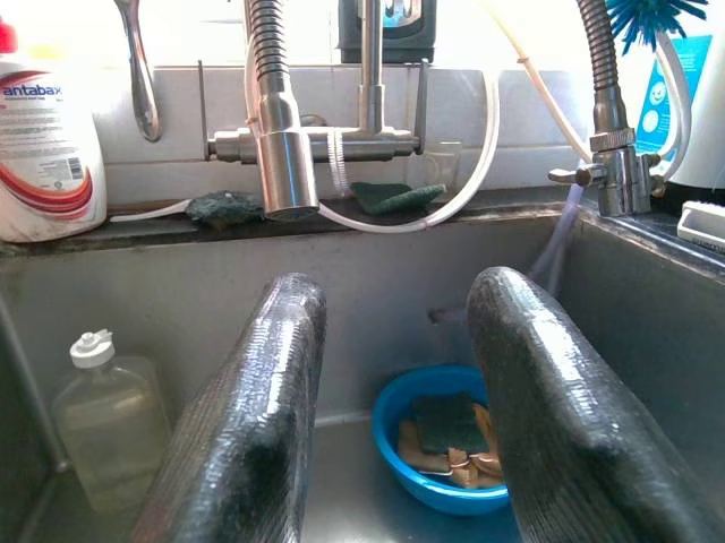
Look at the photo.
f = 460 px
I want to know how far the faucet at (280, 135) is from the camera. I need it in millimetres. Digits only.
184

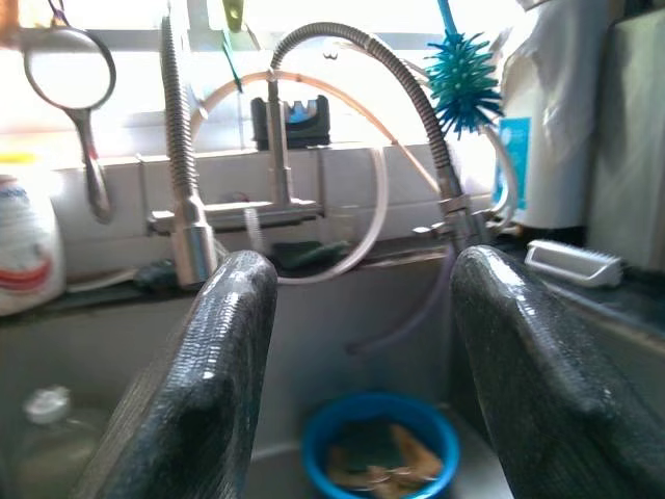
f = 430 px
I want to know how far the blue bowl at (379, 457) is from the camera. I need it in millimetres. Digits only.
442

